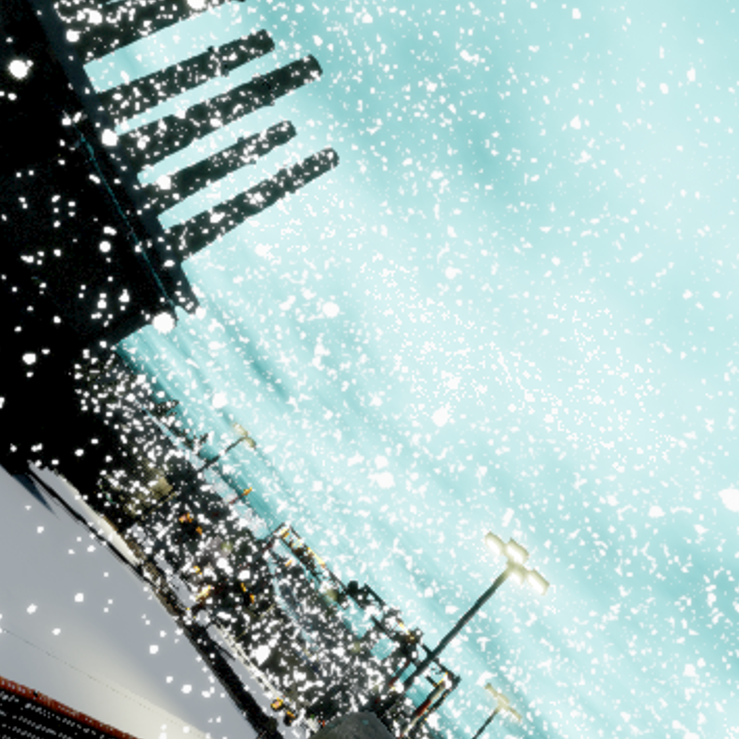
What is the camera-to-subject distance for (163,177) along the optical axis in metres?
7.95

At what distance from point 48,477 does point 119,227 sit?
44.1ft

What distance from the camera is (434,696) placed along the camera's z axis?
37.8m

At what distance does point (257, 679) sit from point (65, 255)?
5003 cm

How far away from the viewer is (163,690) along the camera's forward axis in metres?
24.9

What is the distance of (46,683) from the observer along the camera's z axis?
1387 cm

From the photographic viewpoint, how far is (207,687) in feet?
114

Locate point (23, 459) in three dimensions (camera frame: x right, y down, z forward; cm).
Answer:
(-1348, 336, 3031)

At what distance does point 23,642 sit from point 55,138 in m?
21.0

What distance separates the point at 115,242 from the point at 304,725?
66.6 metres

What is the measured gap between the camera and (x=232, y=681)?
43.8 meters

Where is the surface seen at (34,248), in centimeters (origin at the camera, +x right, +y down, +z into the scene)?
(-1447, -567, 3250)

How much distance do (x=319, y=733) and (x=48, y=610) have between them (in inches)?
570

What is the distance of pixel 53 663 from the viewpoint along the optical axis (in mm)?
15133

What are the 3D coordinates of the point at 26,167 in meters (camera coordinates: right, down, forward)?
(-13.58, -8.48, 29.45)

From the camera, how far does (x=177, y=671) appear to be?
100ft

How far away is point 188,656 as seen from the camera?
36.9 meters

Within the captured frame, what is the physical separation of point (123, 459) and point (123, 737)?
23.8 metres
